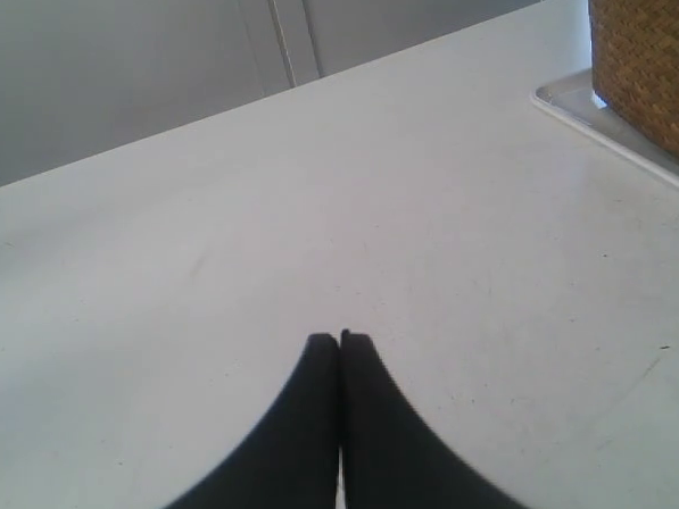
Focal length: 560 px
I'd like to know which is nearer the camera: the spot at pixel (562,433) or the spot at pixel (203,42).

The spot at pixel (562,433)

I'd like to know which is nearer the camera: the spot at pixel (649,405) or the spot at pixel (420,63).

The spot at pixel (649,405)

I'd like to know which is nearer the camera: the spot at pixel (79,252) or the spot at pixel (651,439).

The spot at pixel (651,439)

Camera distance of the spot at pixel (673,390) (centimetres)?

Approx. 28.0 cm

